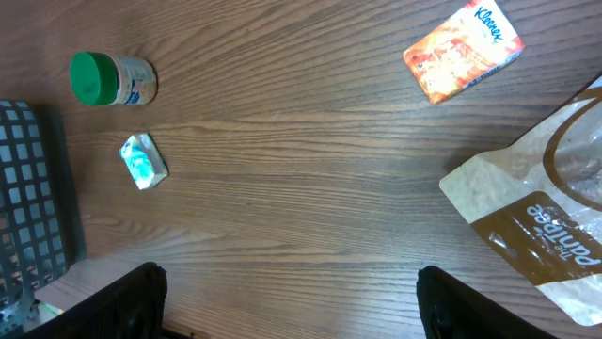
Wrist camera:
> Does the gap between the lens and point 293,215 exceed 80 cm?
No.
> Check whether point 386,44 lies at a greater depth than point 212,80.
No.
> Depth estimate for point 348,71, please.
Approx. 31.3 cm.
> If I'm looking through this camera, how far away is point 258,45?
Approx. 35.5 cm.
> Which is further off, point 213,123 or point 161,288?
Point 213,123.
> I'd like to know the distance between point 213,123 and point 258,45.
Approx. 12.0 cm.
